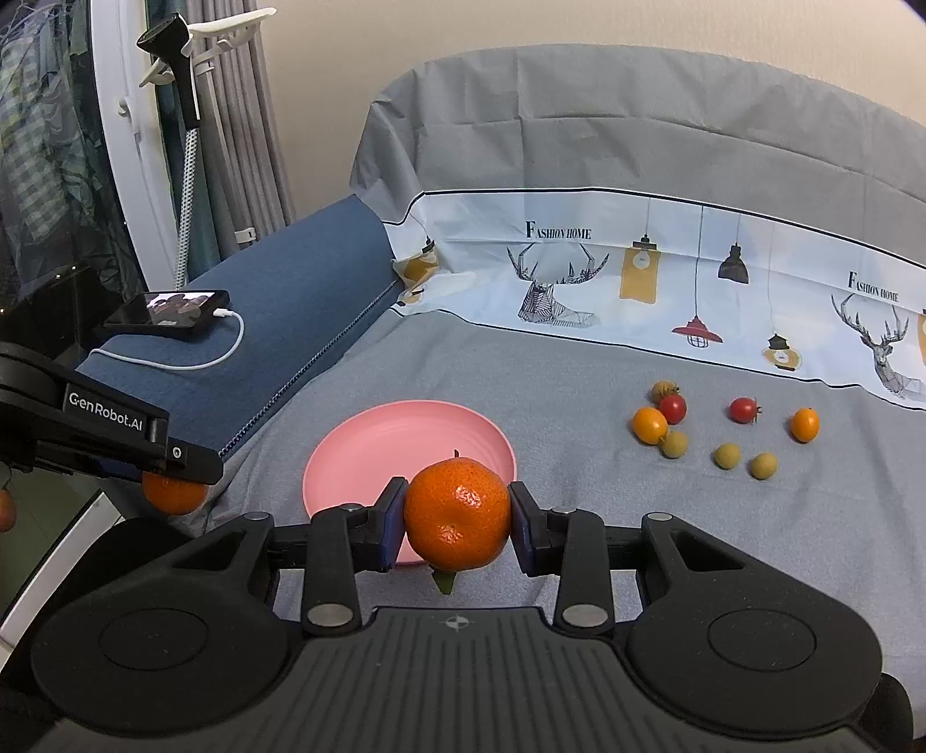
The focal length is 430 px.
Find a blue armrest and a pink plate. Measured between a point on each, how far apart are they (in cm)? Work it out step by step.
Blue armrest: pixel (307, 288), depth ≈ 51.2 cm
Pink plate: pixel (390, 440), depth ≈ 44.2 cm
Difference across the image ≈ 21.5 cm
Depth difference = 51.2 - 44.2 = 7.0 cm
Straight-line distance = √(difference across the image² + depth difference²) = √(21.5² + 7.0²) = 22.6 cm
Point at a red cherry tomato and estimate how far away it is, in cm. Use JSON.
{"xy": [673, 406], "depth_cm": 42.7}
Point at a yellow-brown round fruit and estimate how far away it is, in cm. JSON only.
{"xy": [763, 466], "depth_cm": 34.8}
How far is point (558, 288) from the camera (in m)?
0.66
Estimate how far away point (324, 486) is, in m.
0.39
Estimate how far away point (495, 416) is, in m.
0.47
